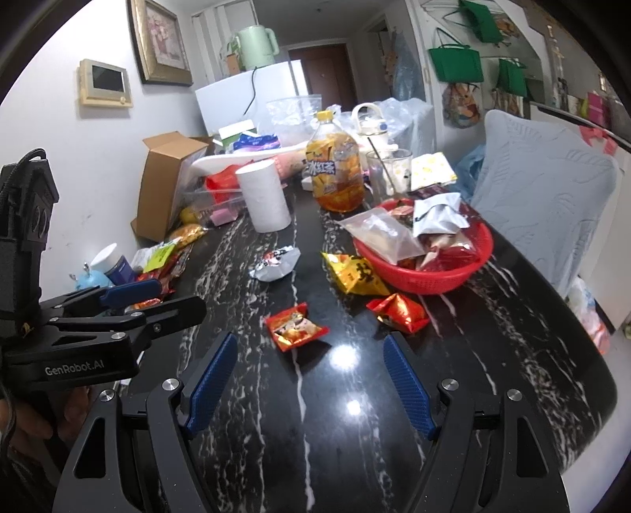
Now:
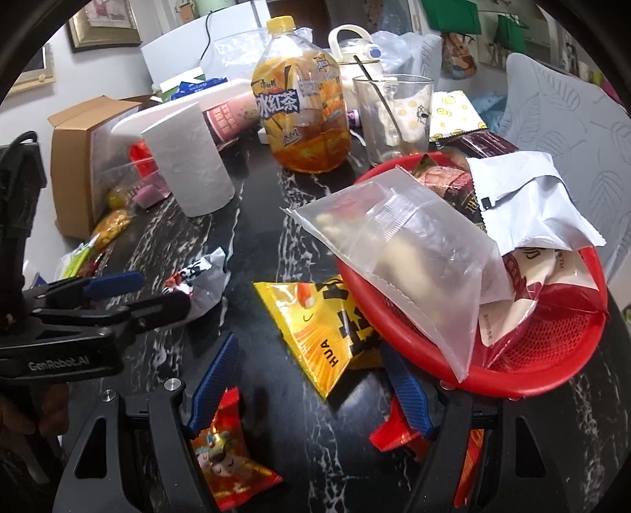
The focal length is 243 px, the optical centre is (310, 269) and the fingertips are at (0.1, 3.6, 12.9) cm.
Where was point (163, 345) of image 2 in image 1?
[254, 293]
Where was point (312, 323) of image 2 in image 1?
[345, 268]
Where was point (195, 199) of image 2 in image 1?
[267, 220]
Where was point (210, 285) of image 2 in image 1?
[289, 260]
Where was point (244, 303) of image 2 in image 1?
[304, 272]
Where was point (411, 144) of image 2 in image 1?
[400, 194]
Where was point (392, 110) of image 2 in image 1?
[390, 172]
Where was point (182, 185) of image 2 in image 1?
[261, 210]
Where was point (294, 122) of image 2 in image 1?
[332, 180]
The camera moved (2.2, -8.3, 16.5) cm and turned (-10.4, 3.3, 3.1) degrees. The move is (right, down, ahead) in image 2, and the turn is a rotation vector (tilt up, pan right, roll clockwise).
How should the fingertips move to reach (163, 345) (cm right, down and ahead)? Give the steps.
In image 1: (254, 293)
Lens distortion: too large to triangulate
Depth by eye: about 16.5 cm
Right of the camera: about -12.0 cm
Down from the camera: about 6.1 cm
From the fingertips = (right, down, depth) - fingertips = (-12.0, 6.1, 16.5) - (0.1, 3.6, 12.9) = (-12.1, 2.5, 3.6) cm
Would the fingertips close on that exact spot? no
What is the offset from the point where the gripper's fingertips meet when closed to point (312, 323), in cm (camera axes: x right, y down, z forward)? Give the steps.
In image 1: (345, 268)
Lens distortion: small
Corrected for the turn = (345, 268) rotated by (10.4, -3.3, -3.1) degrees = (330, 222)
Shift in y = 222 - 323 = -101 px
Pixels from centre = 222 - 269 = -47 px
Depth = (focal length * move down - pixels from centre * move ahead) / shift = (243 * (-8.3) - (-47) * 16.5) / (-101) = (-2016.9 - (-775.5)) / (-101) = -1241.4 / (-101) = 12.3 cm
Right of the camera = (x - centre x) * depth / focal length = (312 - 310) * 12.3 / 243 = 0.1 cm
Down from the camera = (y - centre y) * depth / focal length = (323 - 269) * 12.3 / 243 = 2.7 cm
From the fingertips = (right, down, depth) - fingertips = (0.1, 2.7, 12.3) - (0.1, 3.6, 12.9) = (0.0, -0.9, -0.6) cm
Would the fingertips close on that exact spot? yes
